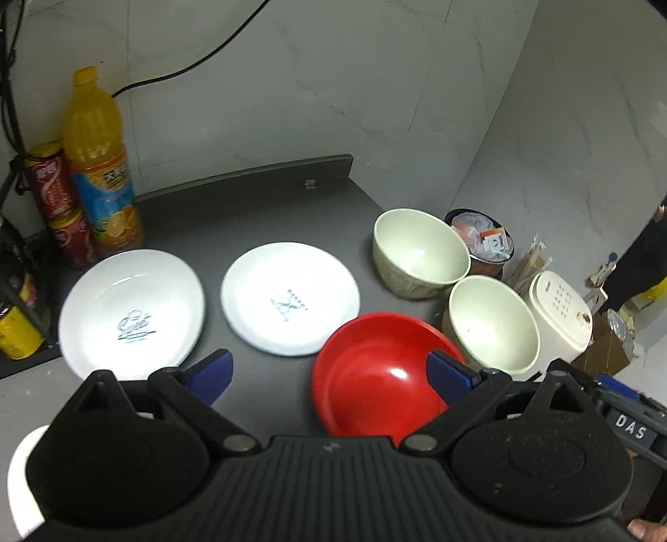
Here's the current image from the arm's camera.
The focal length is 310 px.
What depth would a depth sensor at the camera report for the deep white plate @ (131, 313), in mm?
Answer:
335
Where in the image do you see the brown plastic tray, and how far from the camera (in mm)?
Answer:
Brown plastic tray not found
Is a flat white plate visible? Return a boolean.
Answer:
True
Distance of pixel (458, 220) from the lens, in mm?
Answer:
831
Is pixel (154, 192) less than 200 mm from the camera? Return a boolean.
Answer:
False
